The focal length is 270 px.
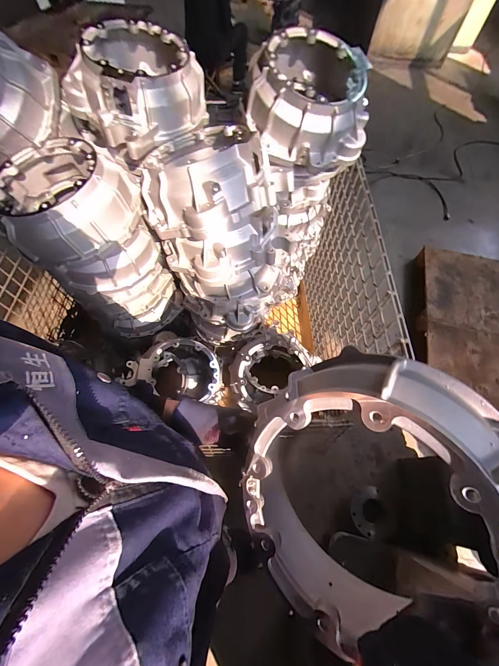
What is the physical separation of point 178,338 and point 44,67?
79.1cm

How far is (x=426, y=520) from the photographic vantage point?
97.7 cm

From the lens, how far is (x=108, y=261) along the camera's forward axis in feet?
2.130

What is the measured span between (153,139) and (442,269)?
1.591 meters

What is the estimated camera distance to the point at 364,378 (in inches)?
11.35

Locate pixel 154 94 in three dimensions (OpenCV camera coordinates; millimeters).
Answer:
(-215, -537, 601)

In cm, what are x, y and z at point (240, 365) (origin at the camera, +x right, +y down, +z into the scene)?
(-3.1, 11.4, 92.6)

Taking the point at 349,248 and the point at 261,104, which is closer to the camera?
the point at 261,104

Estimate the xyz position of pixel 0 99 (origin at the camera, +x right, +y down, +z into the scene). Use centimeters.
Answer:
(-56.1, -52.4, 60.0)

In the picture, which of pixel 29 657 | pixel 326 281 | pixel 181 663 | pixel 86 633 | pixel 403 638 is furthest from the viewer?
pixel 326 281

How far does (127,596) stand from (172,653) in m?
0.042

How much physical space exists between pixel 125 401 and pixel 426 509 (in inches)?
47.72

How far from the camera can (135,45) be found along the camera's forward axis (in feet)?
2.286

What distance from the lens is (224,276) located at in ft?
2.274

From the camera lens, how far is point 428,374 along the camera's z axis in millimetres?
312

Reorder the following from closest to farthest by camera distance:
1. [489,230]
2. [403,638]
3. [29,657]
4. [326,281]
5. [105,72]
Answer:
[29,657] → [403,638] → [105,72] → [326,281] → [489,230]

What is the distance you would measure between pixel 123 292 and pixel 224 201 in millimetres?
407

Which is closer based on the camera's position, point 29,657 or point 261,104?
point 29,657

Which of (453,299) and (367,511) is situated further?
(453,299)

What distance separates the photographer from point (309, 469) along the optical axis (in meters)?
1.236

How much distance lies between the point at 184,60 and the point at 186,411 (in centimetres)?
82.4

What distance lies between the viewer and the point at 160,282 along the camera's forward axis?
909mm

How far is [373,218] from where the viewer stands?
657 mm
